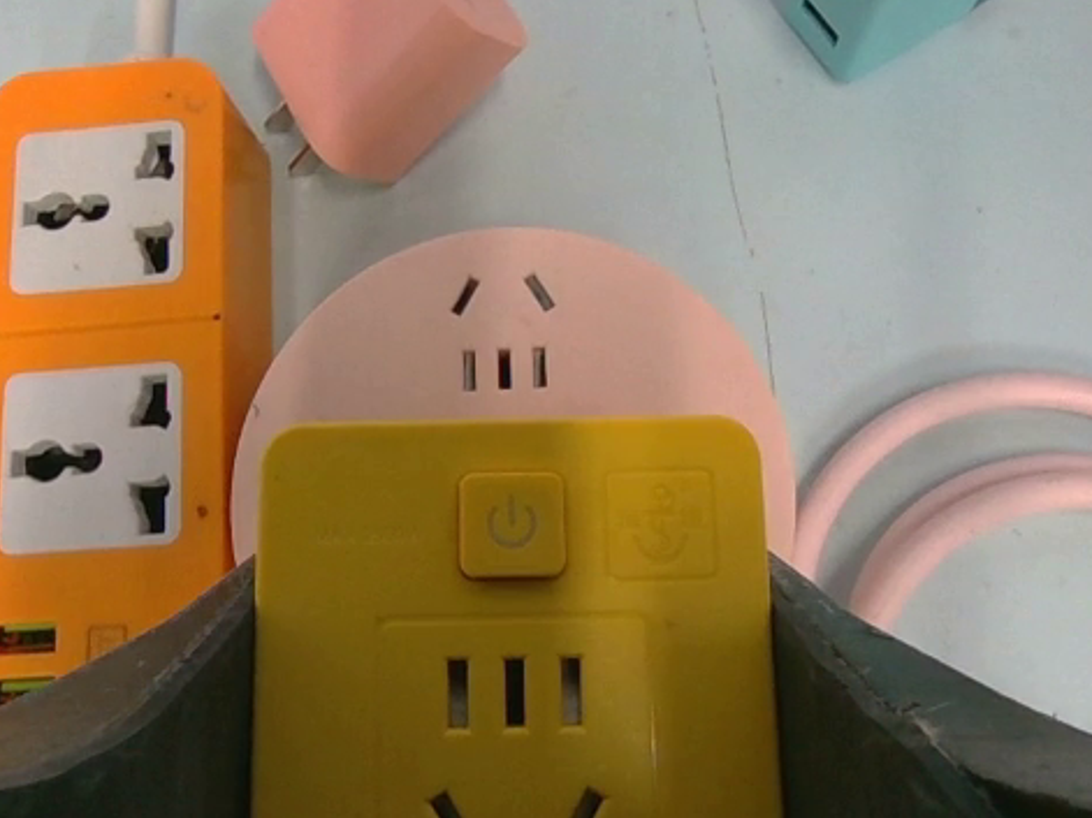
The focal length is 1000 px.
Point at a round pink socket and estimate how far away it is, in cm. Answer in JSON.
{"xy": [513, 325], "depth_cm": 17.3}
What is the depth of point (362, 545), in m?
0.11
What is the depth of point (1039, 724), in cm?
8.4
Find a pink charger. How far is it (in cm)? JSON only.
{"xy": [388, 35], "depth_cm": 18.1}
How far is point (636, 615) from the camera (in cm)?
11.0
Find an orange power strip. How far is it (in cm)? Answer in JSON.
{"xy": [112, 383], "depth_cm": 17.5}
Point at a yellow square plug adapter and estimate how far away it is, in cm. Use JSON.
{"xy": [513, 684], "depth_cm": 10.9}
